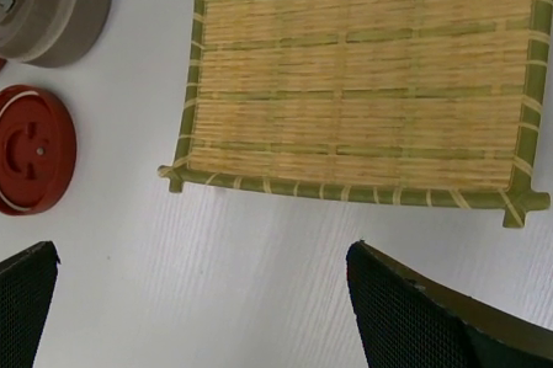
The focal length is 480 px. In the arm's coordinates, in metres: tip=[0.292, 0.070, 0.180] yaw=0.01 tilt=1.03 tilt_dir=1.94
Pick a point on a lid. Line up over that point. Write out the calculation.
Lid: at (26, 140)
Where the gripper would land: (339, 233)
Gap right in the image ≈ -0.283 m
Gap up in the image ≈ 0.075 m
Image right, in the arm's axes = (cos(yaw), sin(yaw)) = (cos(0.01), sin(0.01)) = (1.000, 0.010)
Image up, in the arm's axes = (-sin(yaw), cos(yaw)) = (-0.010, 1.000)
Move = gap right × image right + gap up × image up = -0.283 × (1.000, 0.010) + 0.075 × (-0.010, 1.000) = (-0.284, 0.072) m
Target = tip + move = (0.292, 0.070) + (-0.284, 0.072) = (0.008, 0.142) m
Length of the move = √((-0.284)² + 0.072²) = 0.293 m
Already lined up (within 0.02 m)? 0.293 ≥ 0.02, so no
